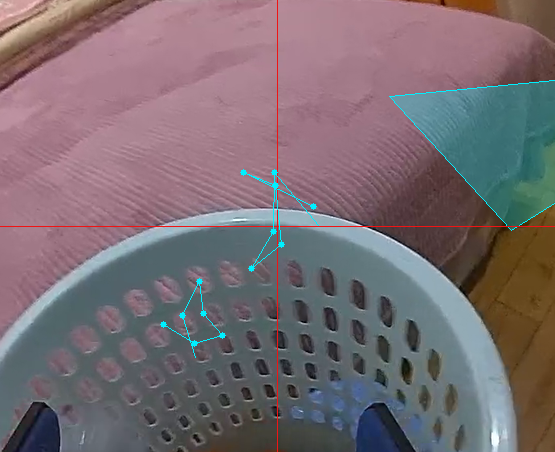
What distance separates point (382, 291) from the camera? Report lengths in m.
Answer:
0.249m
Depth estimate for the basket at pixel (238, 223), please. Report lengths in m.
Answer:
0.279m
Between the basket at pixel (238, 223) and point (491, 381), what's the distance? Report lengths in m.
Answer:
0.161m
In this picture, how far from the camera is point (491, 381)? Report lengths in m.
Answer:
0.176m
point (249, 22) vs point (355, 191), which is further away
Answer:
point (249, 22)
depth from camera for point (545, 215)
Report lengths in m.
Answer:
1.142m
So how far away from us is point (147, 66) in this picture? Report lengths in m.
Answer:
1.067m
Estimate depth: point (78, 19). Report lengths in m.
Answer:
1.492m
